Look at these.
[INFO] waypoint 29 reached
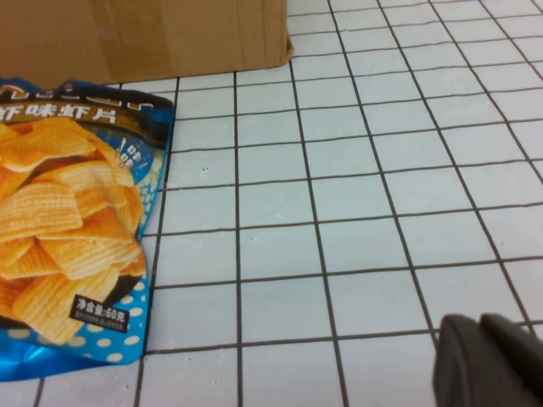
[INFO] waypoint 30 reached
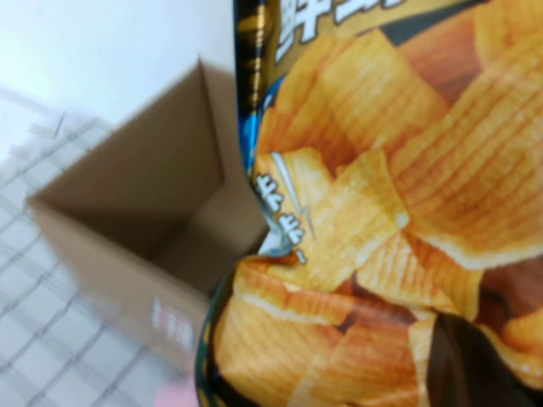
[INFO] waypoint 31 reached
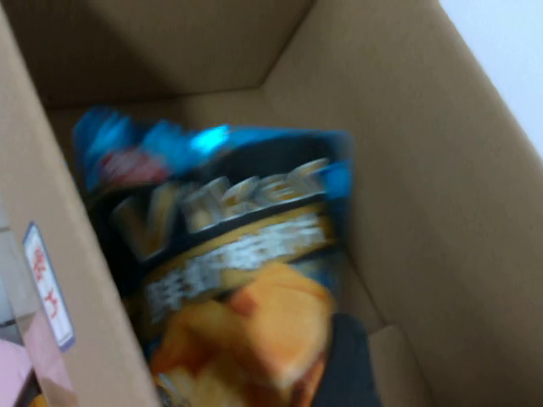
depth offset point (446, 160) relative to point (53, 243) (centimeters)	13.1
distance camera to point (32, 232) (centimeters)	14.9
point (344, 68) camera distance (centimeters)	30.8
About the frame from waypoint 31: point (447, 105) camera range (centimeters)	26.0
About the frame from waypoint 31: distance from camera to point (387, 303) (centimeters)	33.1
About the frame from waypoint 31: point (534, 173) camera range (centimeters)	23.4
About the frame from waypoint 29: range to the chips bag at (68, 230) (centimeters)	25.9
